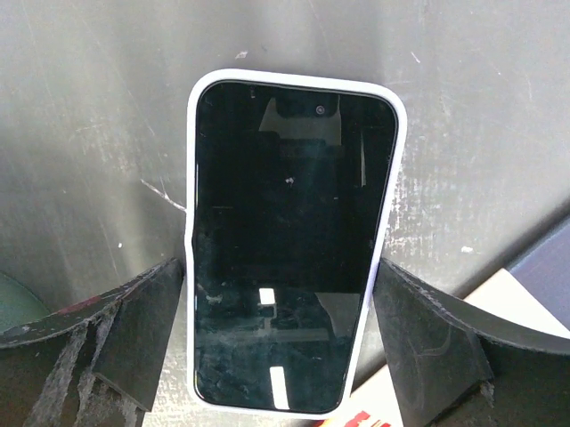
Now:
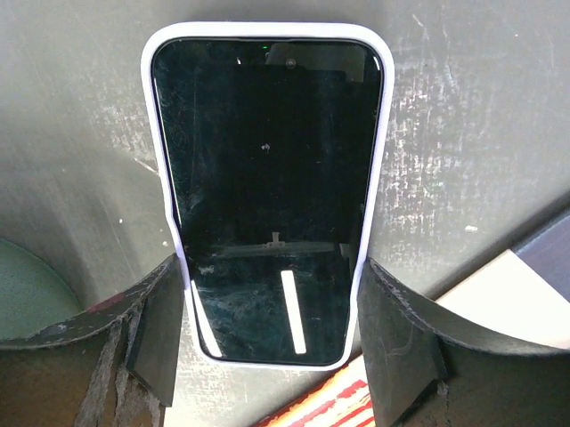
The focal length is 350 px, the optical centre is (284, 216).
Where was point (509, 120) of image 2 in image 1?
[497, 147]
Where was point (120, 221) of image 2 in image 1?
[120, 245]
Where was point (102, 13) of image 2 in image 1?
[124, 40]
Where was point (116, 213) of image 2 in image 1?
[116, 236]
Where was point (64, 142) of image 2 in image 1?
[69, 163]
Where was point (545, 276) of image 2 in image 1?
[536, 295]
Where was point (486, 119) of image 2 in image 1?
[477, 146]
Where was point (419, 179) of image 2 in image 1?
[418, 201]
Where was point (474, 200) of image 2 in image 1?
[468, 221]
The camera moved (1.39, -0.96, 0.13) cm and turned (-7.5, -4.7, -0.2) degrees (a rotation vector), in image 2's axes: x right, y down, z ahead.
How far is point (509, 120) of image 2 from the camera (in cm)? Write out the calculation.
Same point in image 1: (497, 147)
Lens distortion: small
With the camera's turn undone = (497, 147) rotated by (7.5, 4.7, 0.2) degrees = (548, 93)
Parallax in x = 548 − 509 = 39 px
Pixels from centre = 548 − 284 = 264 px
Depth = (focal length × move right − pixels from centre × move ahead) ÷ parallax = (350 × 1.39 − 264 × 0.13) ÷ 39 = (486.5 − 34.32) ÷ 39 = 452.18 ÷ 39 = 11.6 cm
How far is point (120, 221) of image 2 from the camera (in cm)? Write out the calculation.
Same point in image 1: (120, 245)
Lens distortion: small
With the camera's turn undone = (120, 245) rotated by (7.5, 4.7, 0.2) degrees = (154, 198)
Parallax in x = 154 − 120 = 34 px
Pixels from centre = 154 − 284 = -130 px
Depth = (focal length × move right − pixels from centre × move ahead) ÷ parallax = (350 × 1.39 − (-130) × 0.13) ÷ 34 = (486.5 − (-16.9)) ÷ 34 = 503.4 ÷ 34 = 14.8 cm
